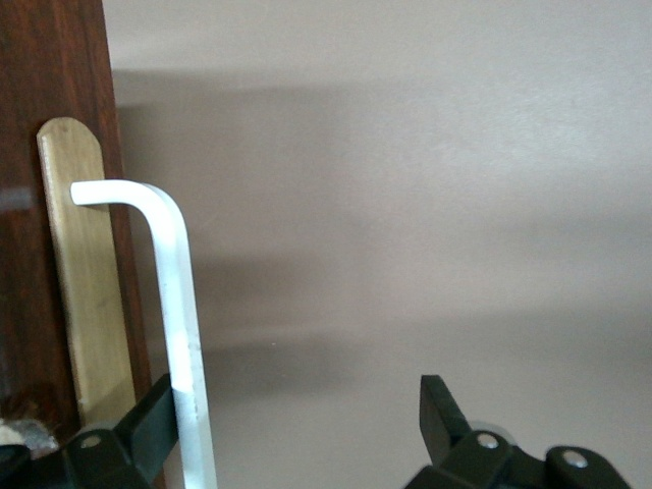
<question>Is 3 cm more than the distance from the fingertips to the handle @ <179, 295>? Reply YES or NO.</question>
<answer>NO</answer>
